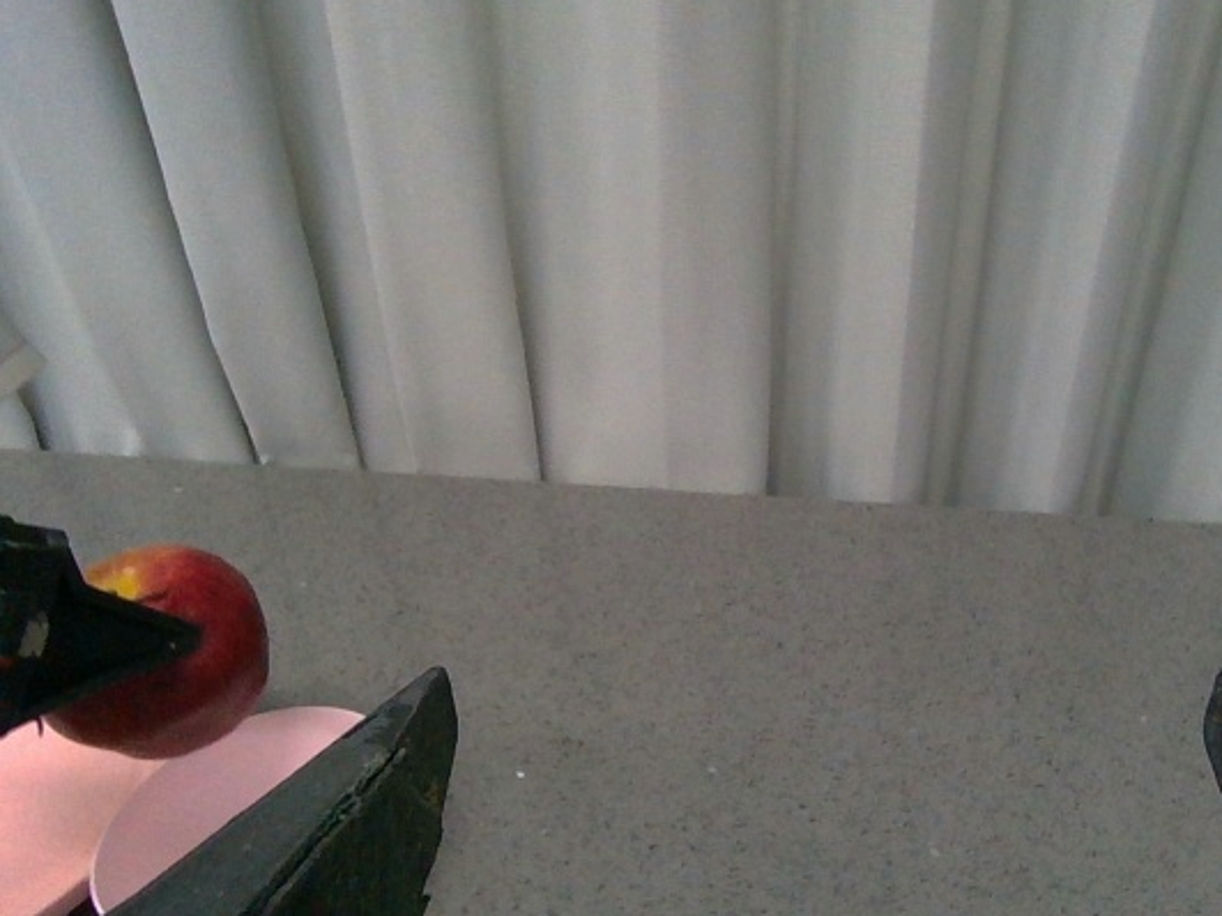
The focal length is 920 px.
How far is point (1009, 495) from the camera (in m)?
0.704
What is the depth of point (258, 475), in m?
0.709
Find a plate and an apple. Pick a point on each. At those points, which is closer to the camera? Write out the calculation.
Plate: pixel (208, 785), depth ≈ 40.9 cm
Apple: pixel (187, 703), depth ≈ 32.3 cm
Depths: 32.3 < 40.9
Closer to the camera: apple
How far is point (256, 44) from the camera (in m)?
0.553
